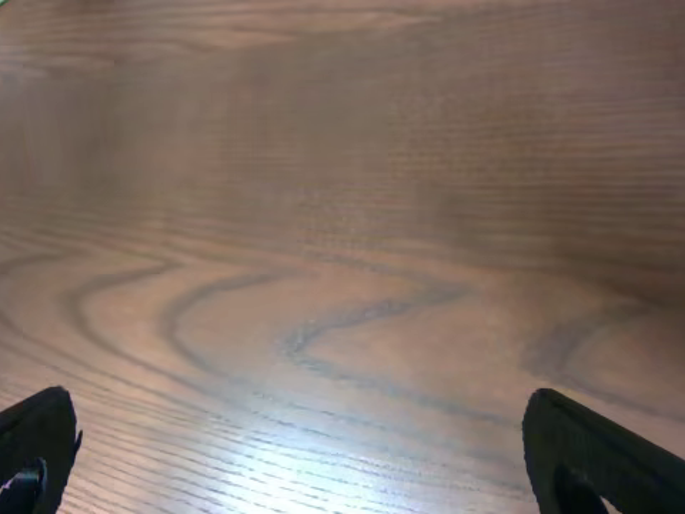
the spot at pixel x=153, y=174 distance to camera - 35.0 cm
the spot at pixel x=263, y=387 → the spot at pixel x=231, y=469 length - 5.1 cm
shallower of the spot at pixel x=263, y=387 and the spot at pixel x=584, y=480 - the spot at pixel x=584, y=480
